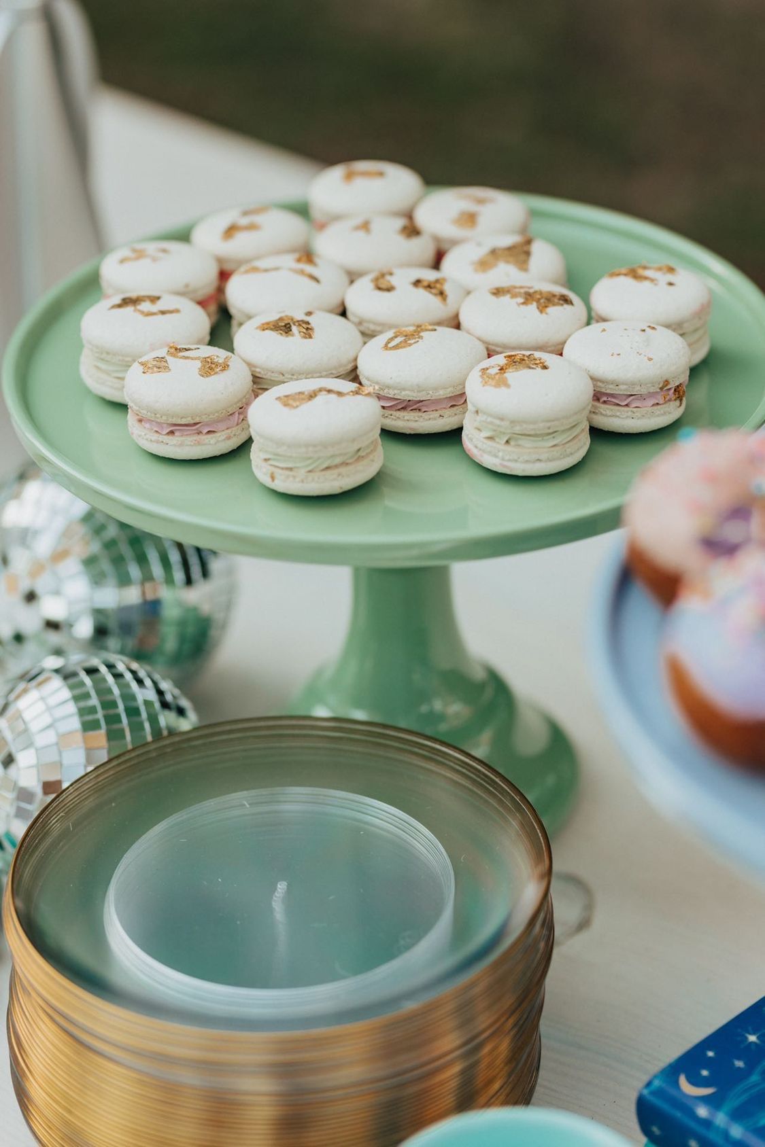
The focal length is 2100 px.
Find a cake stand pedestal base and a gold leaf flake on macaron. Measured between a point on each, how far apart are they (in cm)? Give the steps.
Cake stand pedestal base: at (439, 687), depth ≈ 87.5 cm
Gold leaf flake on macaron: at (315, 393), depth ≈ 70.8 cm
Offset in the image plane ≈ 11.7 cm
Depth offset = 87.5 - 70.8 = 16.7 cm
Distance = sqrt(offset in the image plane^2 + depth offset^2) = sqrt(11.7^2 + 16.7^2) = 20.4 cm
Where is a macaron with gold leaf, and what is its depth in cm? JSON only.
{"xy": [316, 437], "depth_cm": 68.8}
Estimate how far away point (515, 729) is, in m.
0.881
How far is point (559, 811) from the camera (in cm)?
85.2
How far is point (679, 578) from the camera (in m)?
0.541
